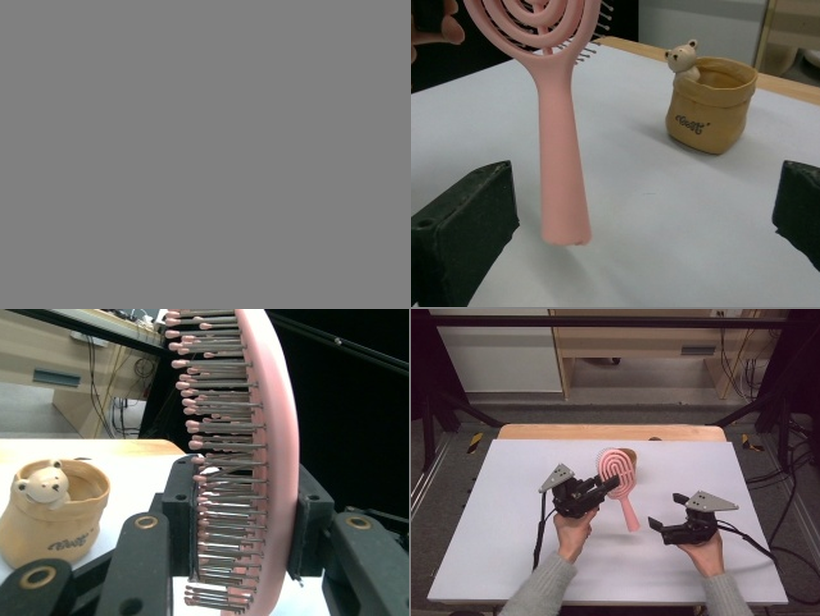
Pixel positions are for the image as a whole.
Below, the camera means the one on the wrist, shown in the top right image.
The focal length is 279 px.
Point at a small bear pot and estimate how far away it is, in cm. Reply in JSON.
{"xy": [710, 101], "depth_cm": 25.3}
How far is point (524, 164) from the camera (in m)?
0.306
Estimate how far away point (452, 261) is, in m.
0.061
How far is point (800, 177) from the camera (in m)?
0.081
